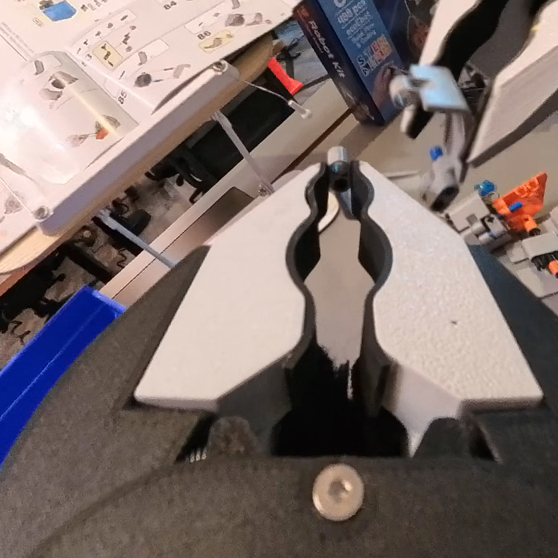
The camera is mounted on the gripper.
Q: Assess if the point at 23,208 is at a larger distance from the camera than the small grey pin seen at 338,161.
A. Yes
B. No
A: A
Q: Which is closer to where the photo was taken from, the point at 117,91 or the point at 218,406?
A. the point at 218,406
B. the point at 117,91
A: A
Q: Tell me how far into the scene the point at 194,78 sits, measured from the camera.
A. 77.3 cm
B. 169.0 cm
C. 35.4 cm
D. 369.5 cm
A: C
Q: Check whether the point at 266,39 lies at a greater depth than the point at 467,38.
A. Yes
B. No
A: A
